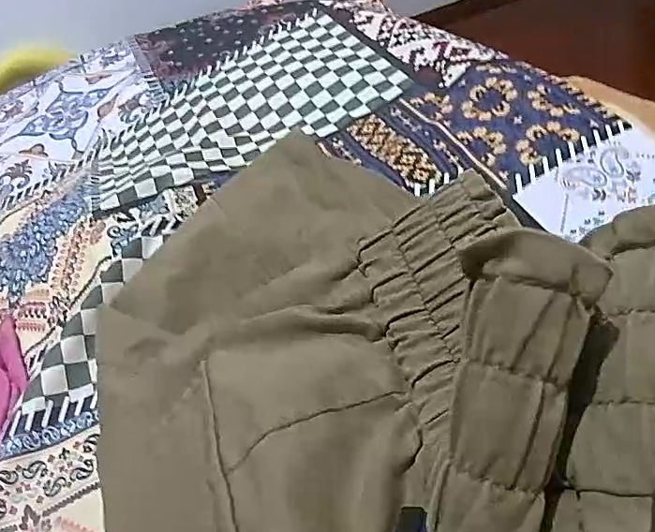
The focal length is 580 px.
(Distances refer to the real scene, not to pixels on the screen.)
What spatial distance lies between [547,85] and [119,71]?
0.501 metres

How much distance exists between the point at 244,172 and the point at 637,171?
23.0cm

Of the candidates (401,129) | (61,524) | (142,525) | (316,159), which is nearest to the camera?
(142,525)

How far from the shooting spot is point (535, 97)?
36.9cm

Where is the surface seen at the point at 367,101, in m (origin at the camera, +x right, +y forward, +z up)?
(0.027, 0.459, 0.134)

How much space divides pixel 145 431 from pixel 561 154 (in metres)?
0.276

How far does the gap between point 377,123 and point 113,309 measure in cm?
24.3

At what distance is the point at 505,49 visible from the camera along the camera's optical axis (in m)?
1.658

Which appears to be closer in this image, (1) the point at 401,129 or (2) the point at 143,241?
(2) the point at 143,241

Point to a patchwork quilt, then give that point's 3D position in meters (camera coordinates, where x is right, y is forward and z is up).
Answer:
[48,230], at (-0.229, 0.430, 0.038)

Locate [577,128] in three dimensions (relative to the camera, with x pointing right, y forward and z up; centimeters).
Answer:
(15.3, 33.9, 9.3)

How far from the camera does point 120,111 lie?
0.585m

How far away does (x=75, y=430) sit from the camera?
0.275 metres

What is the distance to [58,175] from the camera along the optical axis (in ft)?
1.815

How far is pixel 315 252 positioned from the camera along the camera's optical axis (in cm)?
28.4

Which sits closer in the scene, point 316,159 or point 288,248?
point 288,248

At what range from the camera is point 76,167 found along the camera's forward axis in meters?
0.555

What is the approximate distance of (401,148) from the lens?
38.5cm
